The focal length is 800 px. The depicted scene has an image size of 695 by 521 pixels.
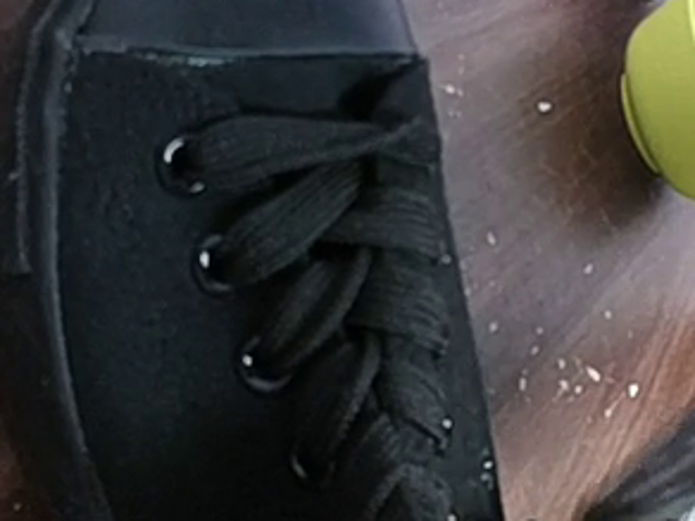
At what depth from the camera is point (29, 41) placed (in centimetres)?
12.0

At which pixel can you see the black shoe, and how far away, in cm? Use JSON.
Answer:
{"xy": [248, 341], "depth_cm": 12.3}

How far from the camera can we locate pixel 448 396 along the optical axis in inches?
5.24

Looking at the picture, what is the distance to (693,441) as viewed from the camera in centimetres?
13.8

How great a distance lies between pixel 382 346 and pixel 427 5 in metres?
0.16

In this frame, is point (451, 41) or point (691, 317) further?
point (691, 317)

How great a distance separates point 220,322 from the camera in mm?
122

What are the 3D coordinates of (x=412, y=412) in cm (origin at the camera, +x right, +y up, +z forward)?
(1.0, -2.4, 12.3)

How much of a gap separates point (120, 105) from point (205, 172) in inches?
0.68

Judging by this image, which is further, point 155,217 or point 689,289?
point 689,289

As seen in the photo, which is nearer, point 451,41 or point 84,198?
point 84,198

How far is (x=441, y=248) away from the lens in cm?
14.1

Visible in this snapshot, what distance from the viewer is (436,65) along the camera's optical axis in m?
0.25

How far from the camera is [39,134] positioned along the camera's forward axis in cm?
11.6

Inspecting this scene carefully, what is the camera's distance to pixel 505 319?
0.810ft

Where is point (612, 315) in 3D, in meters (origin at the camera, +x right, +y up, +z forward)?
(0.103, -0.022, 0.300)

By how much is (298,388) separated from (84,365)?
0.03m
